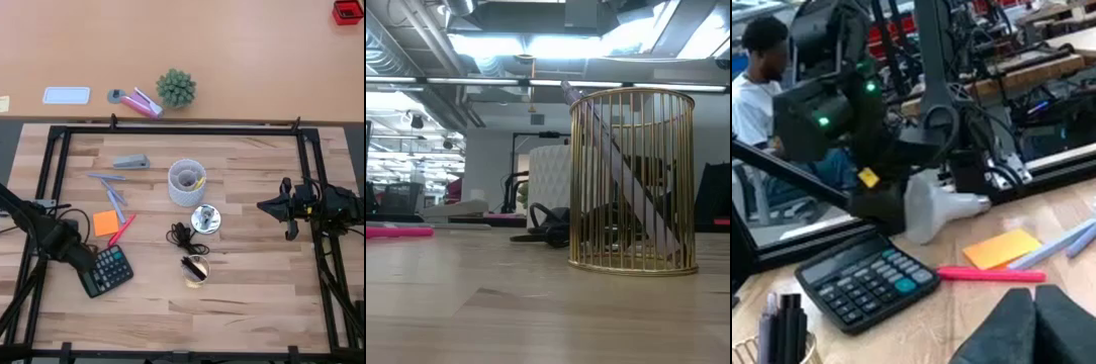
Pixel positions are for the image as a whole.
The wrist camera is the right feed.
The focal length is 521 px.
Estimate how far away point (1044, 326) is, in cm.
8.8
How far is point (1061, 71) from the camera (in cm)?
216.4
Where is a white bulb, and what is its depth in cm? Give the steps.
Pixel: (935, 203)
Endpoints: (921, 172), (949, 221)
Apparent size = sqrt((949 - 921)^2 + (221 - 172)^2) = 56 px
Real size: about 7.8 cm
Depth = focal length * real size / apparent size = 521 * 7.8 / 56 = 72.6 cm
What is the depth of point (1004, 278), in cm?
52.8
